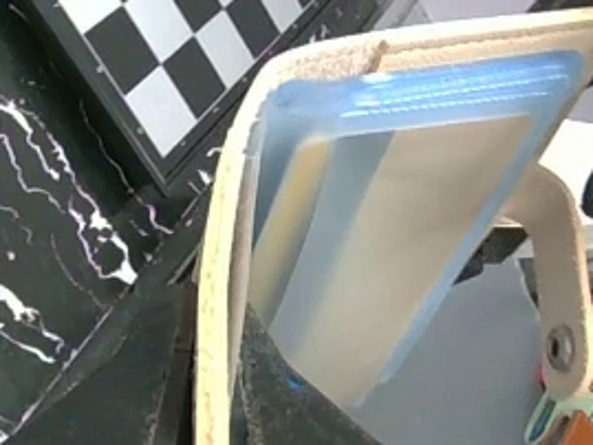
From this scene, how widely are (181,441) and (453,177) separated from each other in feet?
0.271

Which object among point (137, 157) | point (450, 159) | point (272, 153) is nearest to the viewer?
point (272, 153)

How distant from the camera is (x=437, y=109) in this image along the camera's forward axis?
0.145 meters

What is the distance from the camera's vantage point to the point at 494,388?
692 millimetres

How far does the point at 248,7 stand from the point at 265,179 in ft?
1.294

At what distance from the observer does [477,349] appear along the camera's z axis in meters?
0.682

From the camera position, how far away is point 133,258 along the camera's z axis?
42.3 centimetres

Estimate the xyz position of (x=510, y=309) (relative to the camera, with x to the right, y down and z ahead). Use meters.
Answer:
(0.178, 0.073, 0.745)

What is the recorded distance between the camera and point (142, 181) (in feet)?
1.385

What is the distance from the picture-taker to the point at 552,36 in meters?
0.148

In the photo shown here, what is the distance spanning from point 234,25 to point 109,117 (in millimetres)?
122

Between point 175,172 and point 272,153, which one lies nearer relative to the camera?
point 272,153

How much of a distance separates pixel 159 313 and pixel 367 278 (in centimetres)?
5.7

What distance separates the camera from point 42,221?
0.384m

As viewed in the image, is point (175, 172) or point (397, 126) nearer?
point (397, 126)

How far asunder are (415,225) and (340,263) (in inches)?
0.63

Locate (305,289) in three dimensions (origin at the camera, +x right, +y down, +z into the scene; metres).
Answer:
(0.001, 0.012, 0.162)

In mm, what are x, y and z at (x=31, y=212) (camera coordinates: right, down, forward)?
(-119, -4, 380)

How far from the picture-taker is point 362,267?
0.168 metres

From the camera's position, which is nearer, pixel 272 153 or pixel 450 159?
pixel 272 153

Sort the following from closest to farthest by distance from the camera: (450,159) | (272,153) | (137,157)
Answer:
(272,153) < (450,159) < (137,157)

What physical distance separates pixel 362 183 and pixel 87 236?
0.913 feet

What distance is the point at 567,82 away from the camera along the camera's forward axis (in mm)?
159
